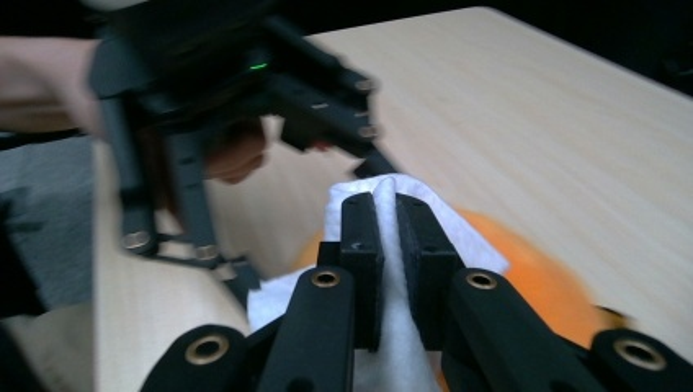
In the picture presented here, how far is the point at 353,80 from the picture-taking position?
15.2 cm

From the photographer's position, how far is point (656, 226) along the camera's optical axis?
0.267 meters

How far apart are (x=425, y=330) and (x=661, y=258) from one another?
264 mm

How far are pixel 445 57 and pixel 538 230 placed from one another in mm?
289

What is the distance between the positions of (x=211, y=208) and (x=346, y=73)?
0.080 m

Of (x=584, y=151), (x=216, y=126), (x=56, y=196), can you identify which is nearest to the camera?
(x=216, y=126)

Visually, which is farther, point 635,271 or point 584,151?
point 584,151

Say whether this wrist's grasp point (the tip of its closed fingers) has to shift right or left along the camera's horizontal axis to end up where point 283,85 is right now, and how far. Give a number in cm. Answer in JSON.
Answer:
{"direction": "left", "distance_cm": 3.4}

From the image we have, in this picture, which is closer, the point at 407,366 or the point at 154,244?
the point at 407,366

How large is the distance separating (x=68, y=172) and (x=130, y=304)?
1.379 metres

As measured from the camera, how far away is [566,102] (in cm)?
39.2

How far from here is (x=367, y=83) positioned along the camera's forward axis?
15.4 cm

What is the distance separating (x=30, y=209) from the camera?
1144 mm

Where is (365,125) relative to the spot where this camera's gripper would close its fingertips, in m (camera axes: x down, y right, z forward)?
(-0.037, -0.001, 0.039)

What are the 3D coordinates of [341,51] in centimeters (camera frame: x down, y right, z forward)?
(-19.3, -0.7, 47.3)

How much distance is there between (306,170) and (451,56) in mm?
287

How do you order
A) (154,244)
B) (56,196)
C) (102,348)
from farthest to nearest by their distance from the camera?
(56,196)
(102,348)
(154,244)

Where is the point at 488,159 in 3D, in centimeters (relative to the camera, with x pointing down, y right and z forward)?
(-3.3, 12.8, 32.0)

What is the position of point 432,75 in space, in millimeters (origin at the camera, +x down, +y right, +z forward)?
(-145, 104, 428)

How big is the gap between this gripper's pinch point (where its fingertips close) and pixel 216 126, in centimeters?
7.8

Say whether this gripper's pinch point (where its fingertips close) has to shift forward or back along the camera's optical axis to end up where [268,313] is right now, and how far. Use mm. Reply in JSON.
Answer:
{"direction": "back", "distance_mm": 20}

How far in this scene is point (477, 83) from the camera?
1.367ft

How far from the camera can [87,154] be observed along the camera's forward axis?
1.342 m

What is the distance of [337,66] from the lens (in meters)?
0.150

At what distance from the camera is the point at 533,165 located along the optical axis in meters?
0.315

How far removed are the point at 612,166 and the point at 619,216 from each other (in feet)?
0.208

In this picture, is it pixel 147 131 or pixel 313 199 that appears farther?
pixel 313 199
